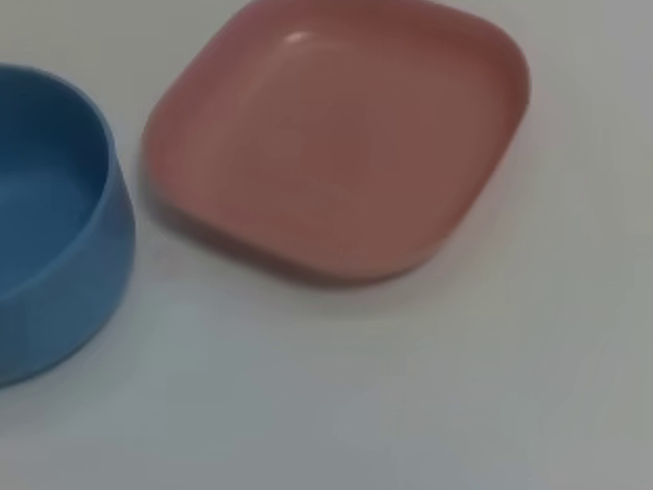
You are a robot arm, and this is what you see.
**Question:** Distance of pixel (90, 197) from the lens, in centimetres? A rough figure will do.
**Answer:** ~48 centimeters

**Question:** What's the depth to pixel (468, 222), in centimetres? A rough figure will do.
**Answer:** ~48 centimeters

**Question:** How distant is pixel (468, 222) from pixel (545, 384), in centimetres? A rough figure will do.
**Answer:** ~8 centimeters

